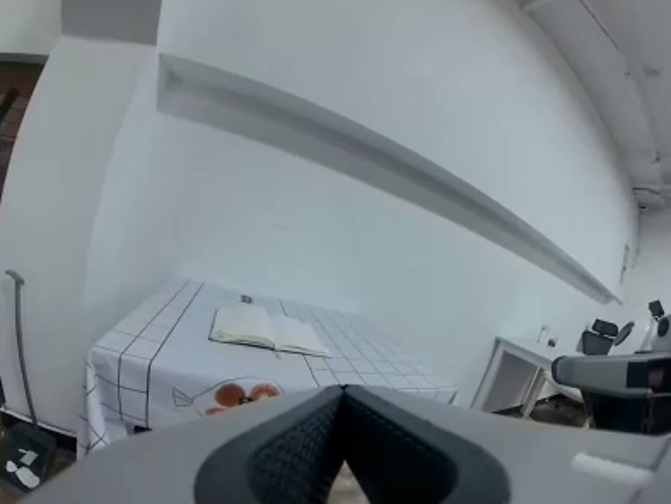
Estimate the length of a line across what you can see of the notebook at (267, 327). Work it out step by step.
Actual size ≈ 28.2 cm
Edges: (214, 320), (317, 335)
Apparent size = √((317 − 214)² + (335 − 320)²) = 104 px
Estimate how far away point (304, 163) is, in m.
0.984
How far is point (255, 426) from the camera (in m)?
0.066
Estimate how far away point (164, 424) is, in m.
0.364
